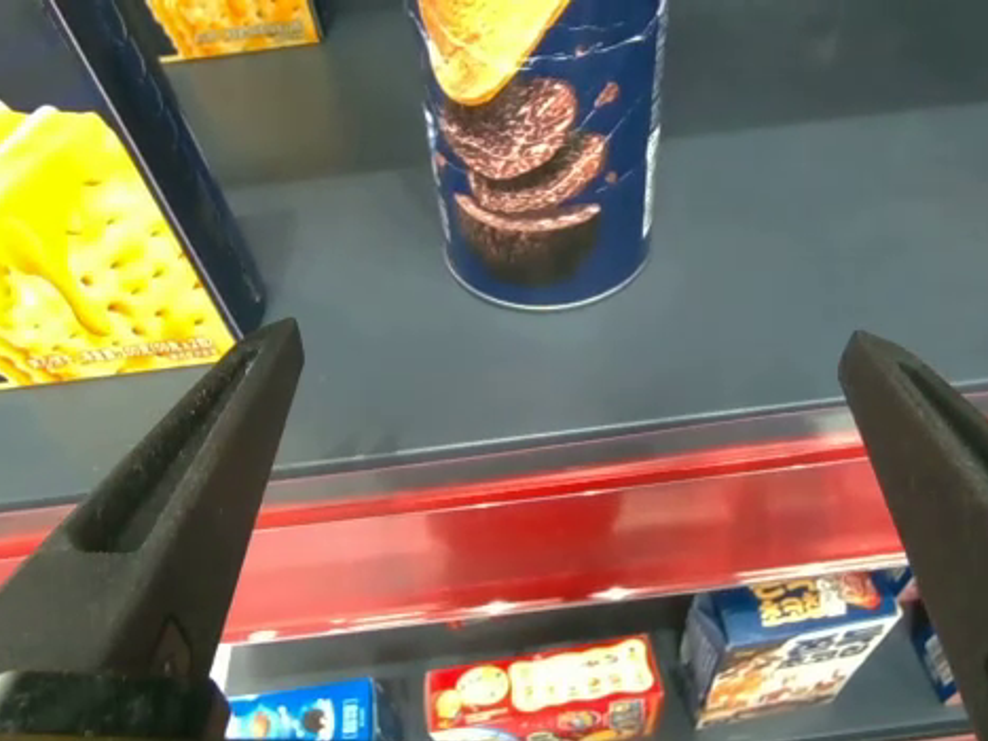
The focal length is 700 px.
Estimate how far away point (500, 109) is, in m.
0.16
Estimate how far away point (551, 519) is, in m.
0.18
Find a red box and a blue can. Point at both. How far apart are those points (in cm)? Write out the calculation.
Red box: pixel (574, 695), depth: about 44.1 cm
Blue can: pixel (542, 64), depth: about 15.3 cm
Difference in the image plane: about 26.9 cm
Depth difference = 44.1 - 15.3 = 28.8 cm
Distance = sqrt(difference in the image plane^2 + depth difference^2) = sqrt(26.9^2 + 28.8^2) = 39.4 cm
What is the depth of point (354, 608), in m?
0.19
